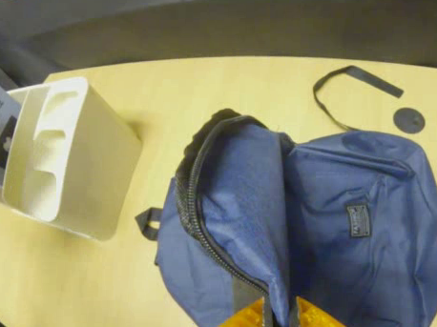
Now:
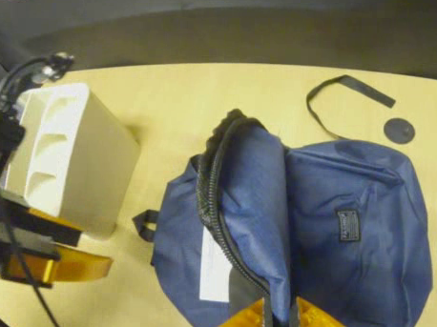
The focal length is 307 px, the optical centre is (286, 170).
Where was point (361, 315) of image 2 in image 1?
[374, 312]
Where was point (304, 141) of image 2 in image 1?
[312, 134]
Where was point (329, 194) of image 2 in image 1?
[338, 189]
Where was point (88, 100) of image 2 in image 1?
[87, 96]
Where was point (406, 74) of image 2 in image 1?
[413, 64]
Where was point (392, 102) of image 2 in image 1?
[400, 92]
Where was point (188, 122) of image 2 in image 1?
[191, 118]
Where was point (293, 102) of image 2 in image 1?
[299, 94]
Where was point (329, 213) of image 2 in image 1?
[339, 208]
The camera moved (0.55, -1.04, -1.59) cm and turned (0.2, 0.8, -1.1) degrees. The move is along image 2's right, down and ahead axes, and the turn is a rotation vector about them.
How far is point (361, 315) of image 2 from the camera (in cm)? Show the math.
In image 1: (374, 312)
Lens distortion: too large to triangulate
Estimated depth ≈ 34.3 cm
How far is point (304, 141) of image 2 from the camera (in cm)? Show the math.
In image 1: (312, 134)
Lens distortion: too large to triangulate
Estimated depth ≈ 51.0 cm
